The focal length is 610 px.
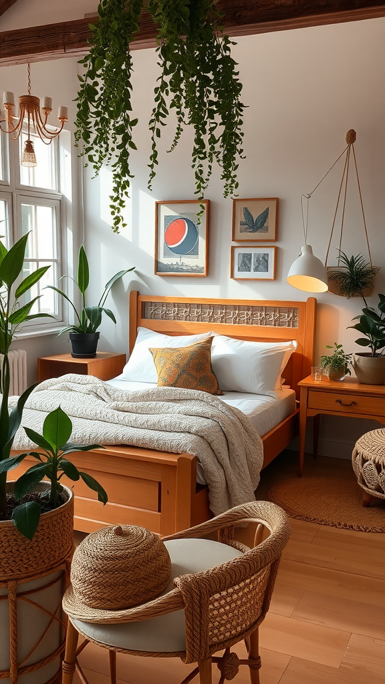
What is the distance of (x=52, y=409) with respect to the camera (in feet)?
11.1

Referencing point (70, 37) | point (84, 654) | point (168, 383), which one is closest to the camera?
point (84, 654)

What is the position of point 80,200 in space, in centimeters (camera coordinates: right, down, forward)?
(-100, -127, 540)

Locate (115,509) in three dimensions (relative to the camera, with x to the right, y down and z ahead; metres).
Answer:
(-0.38, 0.82, 2.98)

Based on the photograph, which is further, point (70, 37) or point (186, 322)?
point (186, 322)

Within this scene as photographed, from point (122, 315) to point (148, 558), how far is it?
383 cm

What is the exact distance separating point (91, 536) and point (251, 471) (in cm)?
173

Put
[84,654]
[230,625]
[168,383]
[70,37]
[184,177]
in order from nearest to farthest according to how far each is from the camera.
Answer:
1. [230,625]
2. [84,654]
3. [70,37]
4. [168,383]
5. [184,177]

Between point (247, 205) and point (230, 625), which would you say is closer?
point (230, 625)

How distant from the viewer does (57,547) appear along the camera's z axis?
1.96 metres

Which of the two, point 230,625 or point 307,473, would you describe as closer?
point 230,625

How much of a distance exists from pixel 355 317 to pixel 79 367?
88.7 inches

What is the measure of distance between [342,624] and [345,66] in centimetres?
364

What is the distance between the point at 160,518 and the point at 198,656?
1.43 m

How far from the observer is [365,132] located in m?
4.30

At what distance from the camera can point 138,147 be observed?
5.11 meters

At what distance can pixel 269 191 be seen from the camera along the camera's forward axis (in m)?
4.63

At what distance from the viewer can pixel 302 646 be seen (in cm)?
234

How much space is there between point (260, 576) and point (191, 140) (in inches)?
155

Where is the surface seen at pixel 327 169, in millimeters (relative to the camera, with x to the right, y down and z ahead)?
(989, -1258, 4430)

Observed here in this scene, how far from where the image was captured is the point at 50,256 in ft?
17.5

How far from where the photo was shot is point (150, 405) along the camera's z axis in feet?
10.8

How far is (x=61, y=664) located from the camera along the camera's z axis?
2.08 meters
